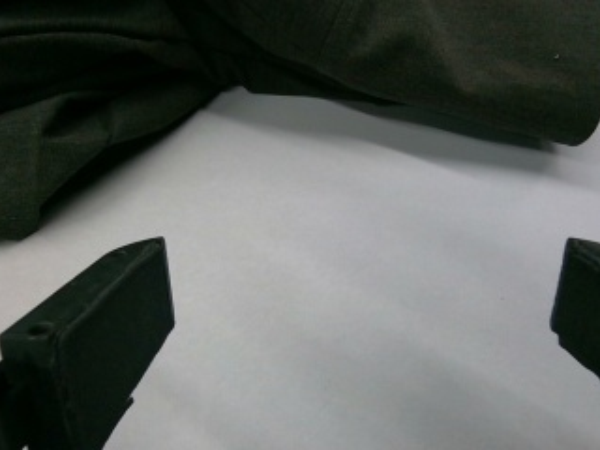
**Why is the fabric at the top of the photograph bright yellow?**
The fabric at the top is not bright yellow; it is very dark, close to black.

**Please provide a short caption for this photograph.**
Dark fabric on a pale surface

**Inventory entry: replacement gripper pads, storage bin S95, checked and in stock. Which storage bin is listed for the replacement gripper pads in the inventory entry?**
The replacement gripper pads are listed in storage bin S95.

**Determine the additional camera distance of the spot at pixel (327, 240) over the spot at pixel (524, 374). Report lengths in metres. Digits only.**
0.038

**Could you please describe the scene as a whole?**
The photograph shows a plain, pale surface with dark, folded fabric lying across the top of the view. Two dark gripper fingers enter from the lower left and the right edge. The area between the fingers appears empty.

